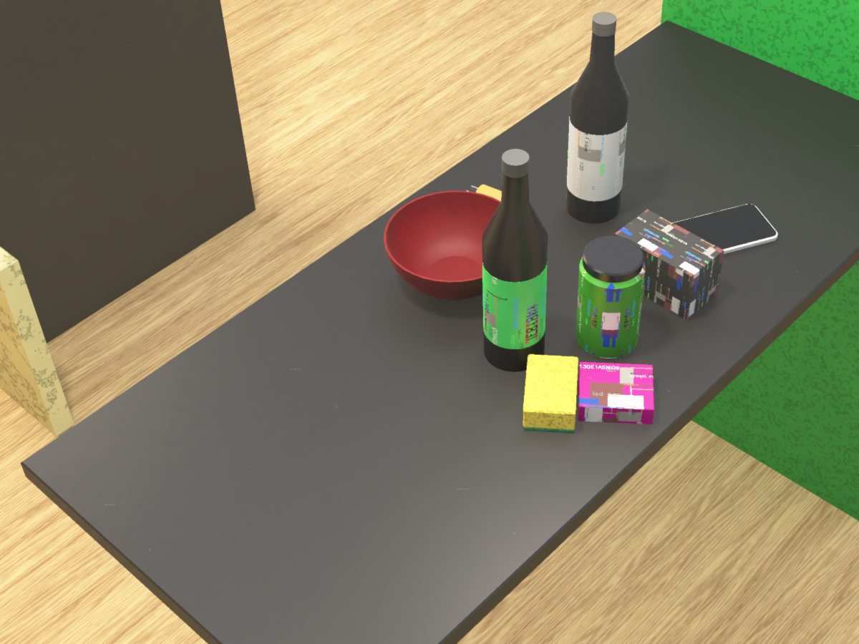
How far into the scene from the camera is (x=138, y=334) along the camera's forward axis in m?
2.974

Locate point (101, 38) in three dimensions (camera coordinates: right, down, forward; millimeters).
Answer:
(-665, -575, 2674)

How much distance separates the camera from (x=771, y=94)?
6.652 feet

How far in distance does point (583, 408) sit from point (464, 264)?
0.313 meters

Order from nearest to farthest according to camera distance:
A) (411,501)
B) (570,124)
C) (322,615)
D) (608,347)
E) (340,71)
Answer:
(322,615) → (411,501) → (608,347) → (570,124) → (340,71)

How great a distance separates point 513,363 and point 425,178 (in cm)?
177.7

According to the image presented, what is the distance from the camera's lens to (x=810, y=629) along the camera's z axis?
2361 mm

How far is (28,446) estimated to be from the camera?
2745 mm

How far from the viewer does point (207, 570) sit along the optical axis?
4.699 ft

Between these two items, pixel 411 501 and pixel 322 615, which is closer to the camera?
pixel 322 615

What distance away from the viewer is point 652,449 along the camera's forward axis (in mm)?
1545

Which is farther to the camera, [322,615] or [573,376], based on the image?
[573,376]

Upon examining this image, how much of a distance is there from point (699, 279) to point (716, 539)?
1002mm

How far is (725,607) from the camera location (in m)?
2.401

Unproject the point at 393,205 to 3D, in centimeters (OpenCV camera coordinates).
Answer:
(-9.0, -29.0, 326.9)

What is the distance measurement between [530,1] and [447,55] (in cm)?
37.3

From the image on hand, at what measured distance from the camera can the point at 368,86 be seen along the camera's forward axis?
364.4 cm
